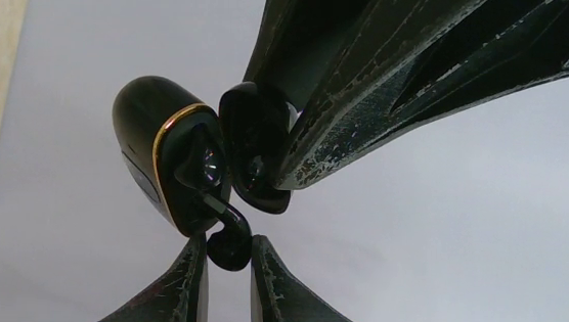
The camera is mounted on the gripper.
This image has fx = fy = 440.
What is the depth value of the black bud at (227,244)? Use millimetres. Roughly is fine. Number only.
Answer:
137
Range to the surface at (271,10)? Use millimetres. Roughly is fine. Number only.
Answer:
127
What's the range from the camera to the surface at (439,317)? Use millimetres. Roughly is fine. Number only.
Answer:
679
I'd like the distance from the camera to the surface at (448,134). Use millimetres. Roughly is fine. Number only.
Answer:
657
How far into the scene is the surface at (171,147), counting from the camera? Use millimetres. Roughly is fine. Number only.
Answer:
112
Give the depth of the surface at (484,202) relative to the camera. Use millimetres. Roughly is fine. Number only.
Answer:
674
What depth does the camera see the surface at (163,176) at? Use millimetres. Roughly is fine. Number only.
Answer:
114
